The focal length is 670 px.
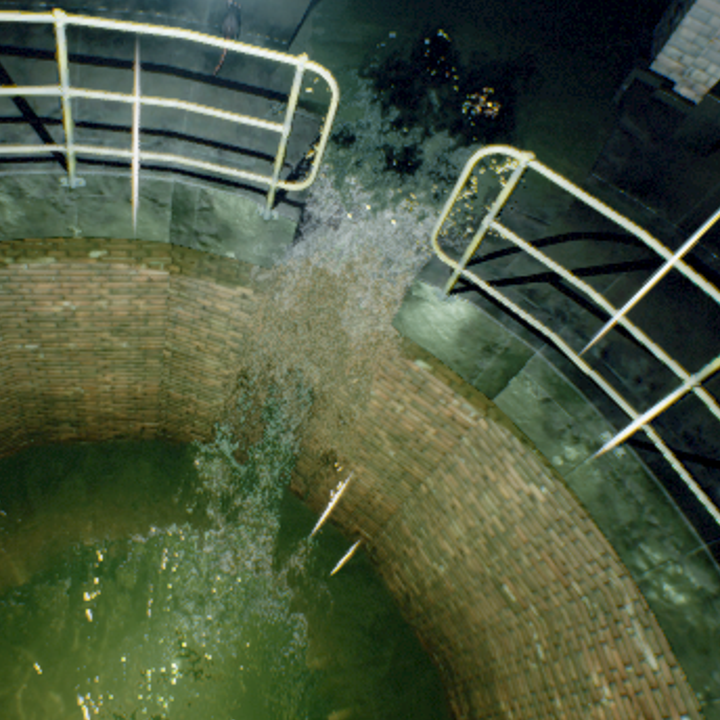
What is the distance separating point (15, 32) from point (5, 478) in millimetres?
5889

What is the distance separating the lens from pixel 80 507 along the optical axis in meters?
10.4

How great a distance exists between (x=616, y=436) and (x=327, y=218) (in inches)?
105

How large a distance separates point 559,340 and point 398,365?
1.89 m

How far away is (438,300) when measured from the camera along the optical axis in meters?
4.92

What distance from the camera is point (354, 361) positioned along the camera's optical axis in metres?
6.44

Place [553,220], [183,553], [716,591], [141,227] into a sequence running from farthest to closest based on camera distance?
[183,553], [553,220], [141,227], [716,591]

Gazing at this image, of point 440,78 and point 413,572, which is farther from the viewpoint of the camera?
point 413,572

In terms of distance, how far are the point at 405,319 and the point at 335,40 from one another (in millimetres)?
3044

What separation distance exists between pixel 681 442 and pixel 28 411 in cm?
667

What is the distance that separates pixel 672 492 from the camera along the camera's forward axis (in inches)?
174

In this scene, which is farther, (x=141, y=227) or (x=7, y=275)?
(x=7, y=275)

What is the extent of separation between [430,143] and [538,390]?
2.52 metres

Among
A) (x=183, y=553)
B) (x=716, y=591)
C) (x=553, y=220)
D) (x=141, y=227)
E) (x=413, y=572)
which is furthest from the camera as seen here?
(x=183, y=553)

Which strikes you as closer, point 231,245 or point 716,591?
point 716,591

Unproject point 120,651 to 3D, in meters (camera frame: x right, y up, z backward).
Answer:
(-4.66, -5.55, -12.86)

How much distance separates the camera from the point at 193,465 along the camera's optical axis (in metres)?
9.37

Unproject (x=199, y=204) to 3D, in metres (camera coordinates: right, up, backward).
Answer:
(-1.22, 1.19, -4.86)

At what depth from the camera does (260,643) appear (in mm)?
13176

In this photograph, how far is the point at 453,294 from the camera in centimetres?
488

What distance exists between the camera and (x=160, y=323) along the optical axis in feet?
22.0

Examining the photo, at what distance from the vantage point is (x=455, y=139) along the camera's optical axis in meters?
6.18

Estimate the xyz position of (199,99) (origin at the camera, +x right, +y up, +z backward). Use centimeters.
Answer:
(-133, 217, -525)
